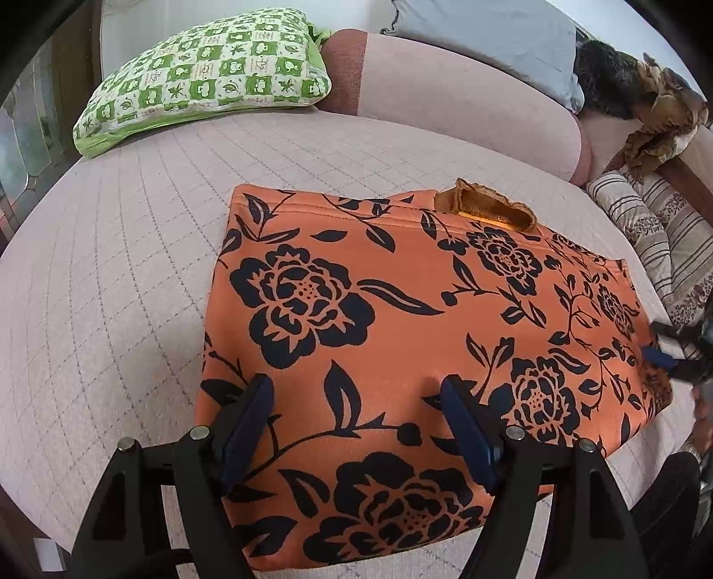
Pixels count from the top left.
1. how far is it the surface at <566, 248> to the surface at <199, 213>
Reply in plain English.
The distance from the surface at <566, 248> to the surface at <199, 213> is 39.8cm.
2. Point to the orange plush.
I can't spot any orange plush.
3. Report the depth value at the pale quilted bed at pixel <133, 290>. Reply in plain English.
From the lens, the pale quilted bed at pixel <133, 290> is about 14.7cm away.
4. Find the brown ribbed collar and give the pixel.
<485, 206>
